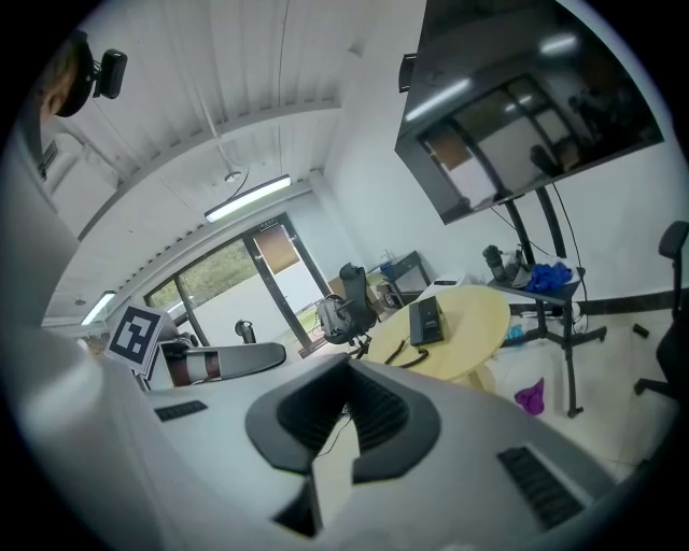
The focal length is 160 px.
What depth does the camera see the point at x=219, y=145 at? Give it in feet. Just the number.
3.6
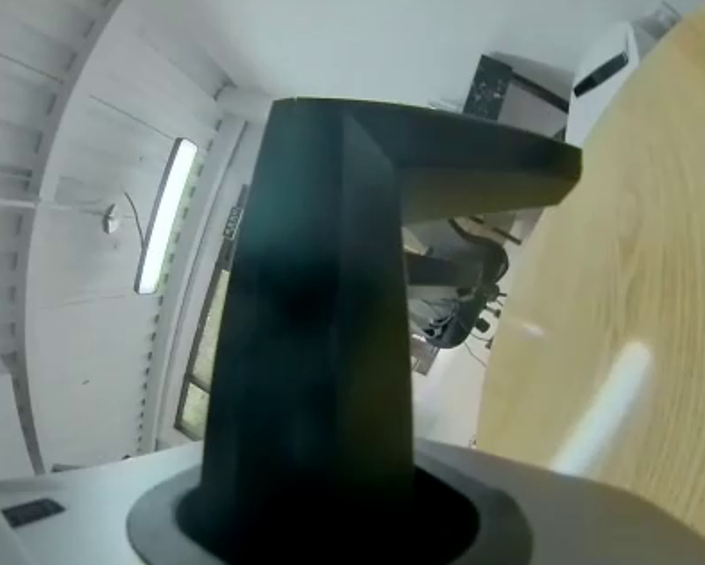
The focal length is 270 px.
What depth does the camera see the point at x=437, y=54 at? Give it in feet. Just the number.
3.1
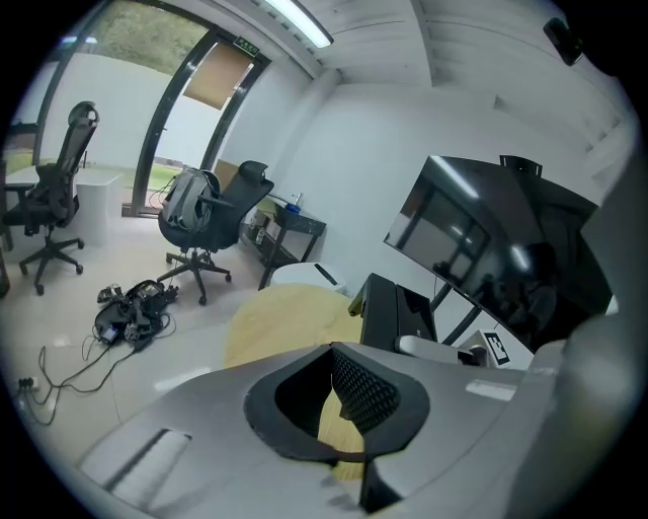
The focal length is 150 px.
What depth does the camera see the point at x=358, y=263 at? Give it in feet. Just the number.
4.1
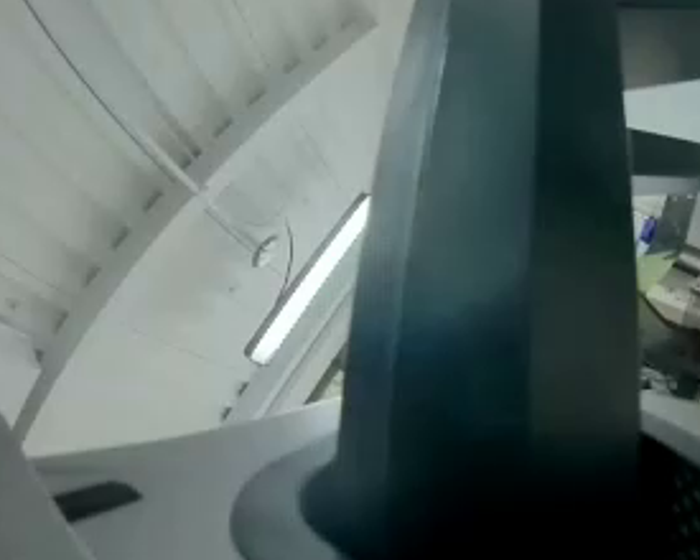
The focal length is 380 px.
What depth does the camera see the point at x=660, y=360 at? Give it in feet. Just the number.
3.8
